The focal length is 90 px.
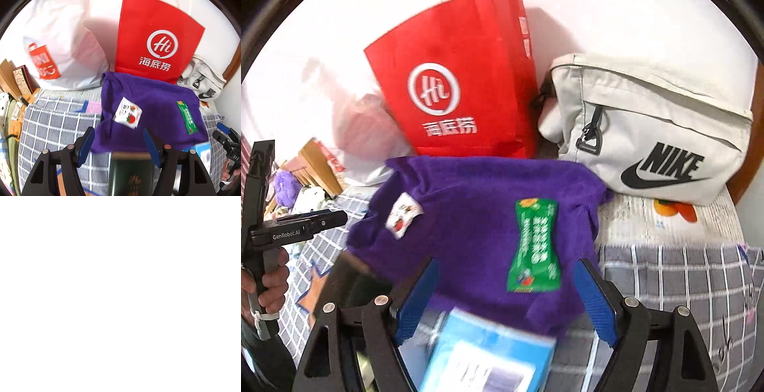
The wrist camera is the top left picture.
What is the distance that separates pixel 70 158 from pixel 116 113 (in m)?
0.18

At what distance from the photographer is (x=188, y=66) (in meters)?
0.26

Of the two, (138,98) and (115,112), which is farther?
(138,98)

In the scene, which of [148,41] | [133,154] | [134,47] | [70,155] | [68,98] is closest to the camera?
[70,155]

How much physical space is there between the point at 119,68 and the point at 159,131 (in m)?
0.21

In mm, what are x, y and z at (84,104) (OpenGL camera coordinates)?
(-94, 1, -238)

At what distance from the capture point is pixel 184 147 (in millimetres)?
174

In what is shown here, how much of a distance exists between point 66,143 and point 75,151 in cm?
15.2

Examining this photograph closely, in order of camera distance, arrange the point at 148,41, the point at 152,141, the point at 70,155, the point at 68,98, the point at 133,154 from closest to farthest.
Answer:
the point at 70,155 → the point at 152,141 → the point at 133,154 → the point at 148,41 → the point at 68,98

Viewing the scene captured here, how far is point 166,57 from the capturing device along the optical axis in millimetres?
205

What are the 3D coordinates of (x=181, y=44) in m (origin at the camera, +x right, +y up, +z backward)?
(0.162, 0.157, -0.161)

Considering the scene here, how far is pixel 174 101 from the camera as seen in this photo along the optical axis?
0.930 feet

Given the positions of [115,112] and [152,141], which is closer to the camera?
[152,141]

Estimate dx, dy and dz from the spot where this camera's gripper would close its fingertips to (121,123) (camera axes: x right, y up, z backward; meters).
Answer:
(0.007, -0.010, -0.091)

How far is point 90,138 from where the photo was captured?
0.10 m

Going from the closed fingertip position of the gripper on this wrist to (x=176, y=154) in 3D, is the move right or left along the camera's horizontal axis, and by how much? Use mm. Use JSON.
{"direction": "right", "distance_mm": 49}

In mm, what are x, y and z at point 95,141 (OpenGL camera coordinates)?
(-44, -70, -161)

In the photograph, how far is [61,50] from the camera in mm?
117

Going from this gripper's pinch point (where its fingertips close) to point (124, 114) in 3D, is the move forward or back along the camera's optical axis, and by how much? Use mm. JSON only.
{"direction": "forward", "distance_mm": 97}

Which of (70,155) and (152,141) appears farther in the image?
(152,141)

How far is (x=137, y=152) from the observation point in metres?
0.14

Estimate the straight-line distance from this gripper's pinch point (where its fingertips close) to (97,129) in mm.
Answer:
61

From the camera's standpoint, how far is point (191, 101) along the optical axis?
0.27 metres

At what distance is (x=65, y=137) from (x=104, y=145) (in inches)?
4.15

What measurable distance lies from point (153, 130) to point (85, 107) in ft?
0.62

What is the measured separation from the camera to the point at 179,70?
23.5cm

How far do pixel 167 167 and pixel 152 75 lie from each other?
0.27 meters
